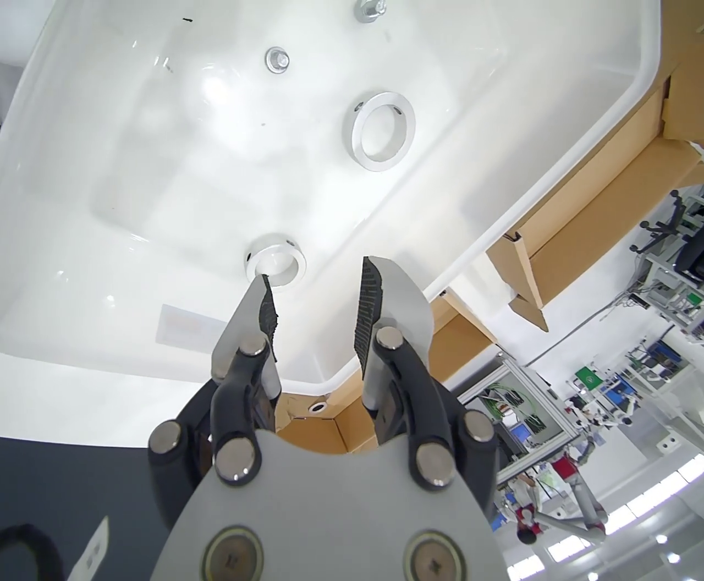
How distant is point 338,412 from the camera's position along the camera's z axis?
489 millimetres

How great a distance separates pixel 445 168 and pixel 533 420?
3232mm

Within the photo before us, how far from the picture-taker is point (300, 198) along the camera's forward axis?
202 millimetres

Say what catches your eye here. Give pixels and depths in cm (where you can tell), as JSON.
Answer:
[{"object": "large metal ring", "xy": [379, 129]}, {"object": "shallow white tray", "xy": [82, 286], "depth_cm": 18.6}, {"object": "smaller metal collar", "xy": [278, 259], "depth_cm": 23.1}]

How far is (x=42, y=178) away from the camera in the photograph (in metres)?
0.139

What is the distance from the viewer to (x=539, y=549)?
384.8 cm

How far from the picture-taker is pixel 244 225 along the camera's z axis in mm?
201

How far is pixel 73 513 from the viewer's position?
276mm

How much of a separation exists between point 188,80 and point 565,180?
0.279 metres

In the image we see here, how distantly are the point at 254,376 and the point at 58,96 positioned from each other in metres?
0.172

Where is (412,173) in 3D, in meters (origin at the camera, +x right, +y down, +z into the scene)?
(0.064, -0.093, 0.223)

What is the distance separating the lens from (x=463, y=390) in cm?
303.8

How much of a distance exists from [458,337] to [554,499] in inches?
146.91

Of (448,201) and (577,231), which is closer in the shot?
(448,201)

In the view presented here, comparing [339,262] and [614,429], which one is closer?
[339,262]

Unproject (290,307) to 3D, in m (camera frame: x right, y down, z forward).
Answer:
(-0.049, 0.026, 0.274)

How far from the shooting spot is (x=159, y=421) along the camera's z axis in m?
0.314

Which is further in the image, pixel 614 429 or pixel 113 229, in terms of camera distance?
pixel 614 429
